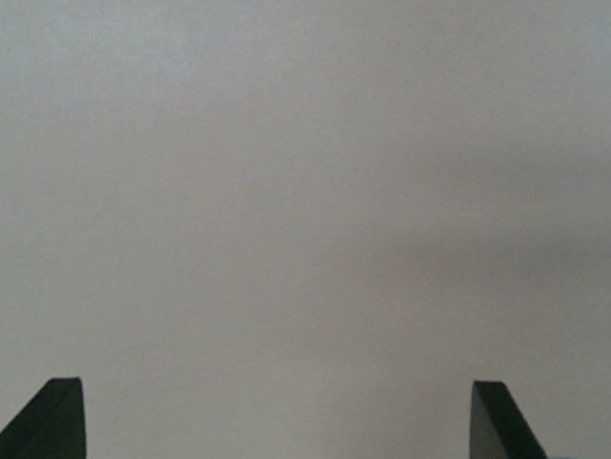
> Can you tell how far point (x=452, y=244) is from the camera?
Around 64.5 centimetres
> the depth at point (x=581, y=199)?
Around 62.8 centimetres
> Give me the range from the camera to point (x=151, y=248).
Around 66.3 centimetres
> For this image, determine the depth of point (x=154, y=334).
Around 68.4 centimetres
> What's the camera depth reading for point (x=569, y=254)?
Around 64.1 centimetres
> Camera-to-point (x=339, y=341) range?
Around 67.4 centimetres
> How far is point (x=154, y=334) away from point (x=234, y=116)?
Around 23.8 centimetres
> Please report the distance between the lens and point (x=234, y=116).
Around 62.9 centimetres
